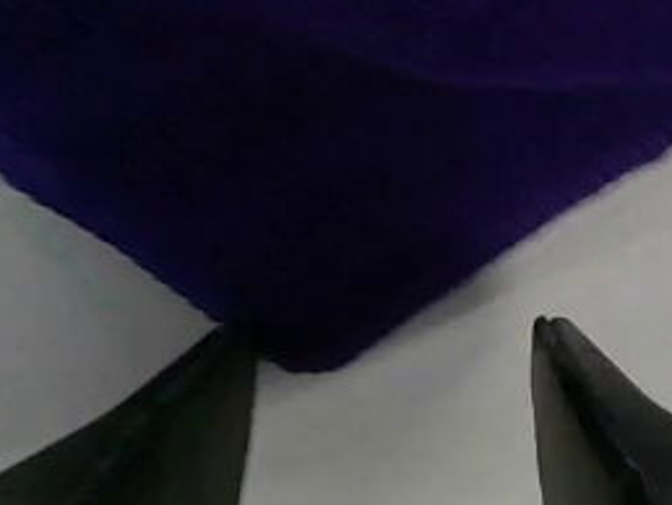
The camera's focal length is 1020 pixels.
1. Does the camera see the spot at pixel 118,128 from a shorter distance than the spot at pixel 436,495? Write 1 for yes and 0 for no.
1
2. From where this photo was taken, how far away is the spot at pixel 48,115? Answer in mm. Leave out the unit.
120
3. Can you tell how far the spot at pixel 532,477 is from the camera? Answer in mm. Leave out the unit.
189
4. Under 200 millimeters from the camera, the spot at pixel 40,11? Write 1 for yes and 0 for no.
1
